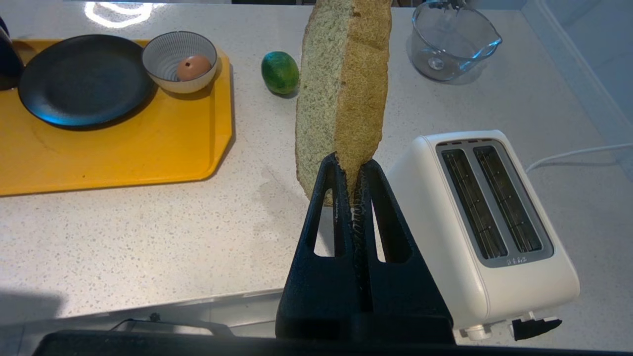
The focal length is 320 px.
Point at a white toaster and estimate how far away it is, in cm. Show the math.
Pixel: (480, 225)
Edges: (441, 134), (521, 315)
Apparent span = √((521 - 441)² + (315 - 134)²) = 198 px
Actual span ≈ 21.2 cm
Distance = focal length × actual span / apparent span = 320 × 21.2 / 198 = 34.3 cm
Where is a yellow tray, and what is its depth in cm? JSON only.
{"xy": [163, 147], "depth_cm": 51.8}
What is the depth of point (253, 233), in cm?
47.5
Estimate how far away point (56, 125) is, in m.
0.50
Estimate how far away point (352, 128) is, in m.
0.13
